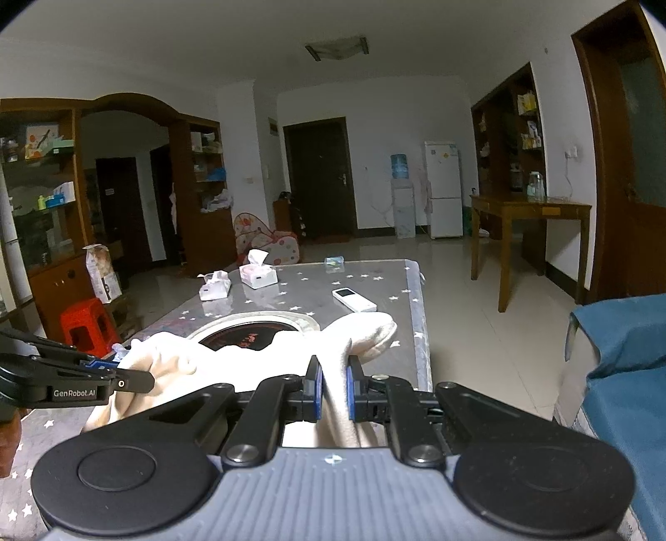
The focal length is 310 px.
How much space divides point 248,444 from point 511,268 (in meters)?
3.372

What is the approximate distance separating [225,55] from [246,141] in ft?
4.802

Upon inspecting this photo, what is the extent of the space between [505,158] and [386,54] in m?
2.222

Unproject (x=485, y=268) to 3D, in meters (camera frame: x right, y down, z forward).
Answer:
(1.591, -0.201, 2.953)

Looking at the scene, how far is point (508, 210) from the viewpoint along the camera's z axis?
1.784 meters

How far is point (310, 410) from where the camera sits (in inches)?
3.59

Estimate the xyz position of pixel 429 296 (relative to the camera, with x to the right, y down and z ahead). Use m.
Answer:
(0.793, 0.075, 2.459)

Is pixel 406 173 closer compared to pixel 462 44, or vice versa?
pixel 462 44

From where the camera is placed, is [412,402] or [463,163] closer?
[412,402]

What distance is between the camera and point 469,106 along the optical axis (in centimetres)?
403.3

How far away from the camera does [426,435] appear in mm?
61

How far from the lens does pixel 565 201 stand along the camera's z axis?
1.792 meters

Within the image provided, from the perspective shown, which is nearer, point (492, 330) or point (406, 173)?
point (492, 330)

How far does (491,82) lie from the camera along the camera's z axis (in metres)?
2.961

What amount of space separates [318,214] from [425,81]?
2933mm

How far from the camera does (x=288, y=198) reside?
4.703 meters

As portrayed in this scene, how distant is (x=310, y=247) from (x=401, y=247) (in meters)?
1.396

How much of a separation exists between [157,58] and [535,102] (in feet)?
12.828

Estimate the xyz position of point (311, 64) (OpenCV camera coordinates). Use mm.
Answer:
(-281, -3016, 3373)

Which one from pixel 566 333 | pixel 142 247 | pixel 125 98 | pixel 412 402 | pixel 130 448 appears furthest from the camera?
pixel 142 247

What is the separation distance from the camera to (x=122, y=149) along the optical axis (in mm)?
3775

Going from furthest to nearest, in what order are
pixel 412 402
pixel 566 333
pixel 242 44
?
pixel 242 44 → pixel 566 333 → pixel 412 402

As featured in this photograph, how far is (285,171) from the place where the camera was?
491.9cm
